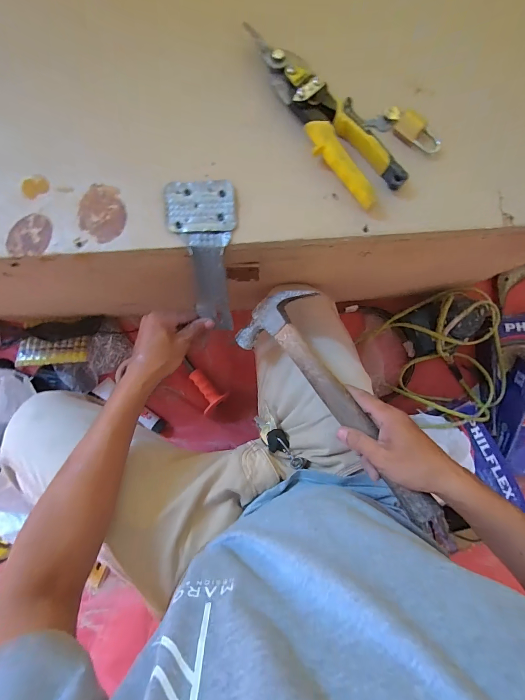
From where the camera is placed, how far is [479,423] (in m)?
0.700

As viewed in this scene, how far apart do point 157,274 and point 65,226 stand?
0.108 m

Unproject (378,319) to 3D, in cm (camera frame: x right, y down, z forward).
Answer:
(26.7, -7.0, 75.1)

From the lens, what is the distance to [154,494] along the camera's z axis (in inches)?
16.79

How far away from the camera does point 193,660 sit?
20.3 cm

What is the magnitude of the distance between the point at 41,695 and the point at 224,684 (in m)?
0.124

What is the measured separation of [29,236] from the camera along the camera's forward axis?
1.197ft

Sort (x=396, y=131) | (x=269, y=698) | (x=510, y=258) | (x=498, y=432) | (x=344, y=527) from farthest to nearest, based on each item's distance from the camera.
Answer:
(x=498, y=432) > (x=510, y=258) > (x=396, y=131) > (x=344, y=527) > (x=269, y=698)

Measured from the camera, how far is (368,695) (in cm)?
16.6

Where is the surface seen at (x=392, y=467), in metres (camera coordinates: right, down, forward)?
(0.136, 0.122, 0.341)

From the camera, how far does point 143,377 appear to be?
0.399m

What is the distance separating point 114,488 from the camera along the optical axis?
14.53 inches

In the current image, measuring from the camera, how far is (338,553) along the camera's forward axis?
258mm

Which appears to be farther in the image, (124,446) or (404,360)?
(404,360)

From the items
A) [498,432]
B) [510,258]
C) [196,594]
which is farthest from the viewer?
[498,432]

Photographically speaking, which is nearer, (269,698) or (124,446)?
(269,698)

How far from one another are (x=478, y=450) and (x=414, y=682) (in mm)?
647

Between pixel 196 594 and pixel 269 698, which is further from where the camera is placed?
pixel 196 594

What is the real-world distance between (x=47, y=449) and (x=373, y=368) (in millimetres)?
622

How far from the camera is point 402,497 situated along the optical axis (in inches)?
14.04

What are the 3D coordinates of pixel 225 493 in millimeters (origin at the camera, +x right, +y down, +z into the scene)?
(-48, 186, 426)

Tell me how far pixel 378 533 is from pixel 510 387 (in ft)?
1.973

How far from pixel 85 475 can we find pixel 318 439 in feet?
0.932
